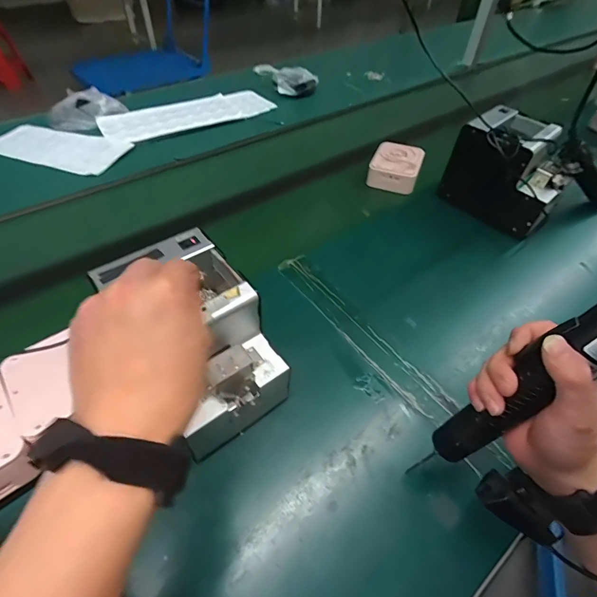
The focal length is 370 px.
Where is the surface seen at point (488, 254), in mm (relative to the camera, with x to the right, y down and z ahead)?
(343, -80, 665)

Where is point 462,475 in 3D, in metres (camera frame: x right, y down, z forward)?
(0.180, 0.194, 0.404)

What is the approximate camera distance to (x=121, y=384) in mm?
196

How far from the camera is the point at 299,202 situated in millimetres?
727

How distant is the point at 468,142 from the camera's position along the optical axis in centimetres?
62.1

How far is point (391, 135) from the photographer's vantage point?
1527 mm

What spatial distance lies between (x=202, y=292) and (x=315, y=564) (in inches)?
11.99

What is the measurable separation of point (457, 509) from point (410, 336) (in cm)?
33.8

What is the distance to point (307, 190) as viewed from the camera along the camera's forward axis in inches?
28.11

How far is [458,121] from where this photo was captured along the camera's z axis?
4.074 feet

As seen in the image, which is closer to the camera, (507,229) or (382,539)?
(382,539)

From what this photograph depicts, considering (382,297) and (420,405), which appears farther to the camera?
(382,297)

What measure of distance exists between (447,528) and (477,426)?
0.409ft

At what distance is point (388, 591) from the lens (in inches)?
13.34

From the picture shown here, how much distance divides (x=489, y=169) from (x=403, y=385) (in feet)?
1.331

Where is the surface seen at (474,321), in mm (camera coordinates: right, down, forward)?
(308, 39, 643)

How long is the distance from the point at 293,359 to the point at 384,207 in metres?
0.385

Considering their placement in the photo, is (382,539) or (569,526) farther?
(382,539)

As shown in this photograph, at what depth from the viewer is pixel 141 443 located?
187mm

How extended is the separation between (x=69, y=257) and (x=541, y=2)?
8.373ft

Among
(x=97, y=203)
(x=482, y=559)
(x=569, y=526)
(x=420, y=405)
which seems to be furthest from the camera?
(x=97, y=203)

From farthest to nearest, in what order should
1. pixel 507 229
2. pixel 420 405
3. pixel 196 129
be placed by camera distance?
pixel 196 129
pixel 507 229
pixel 420 405

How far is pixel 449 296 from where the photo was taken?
0.662 m
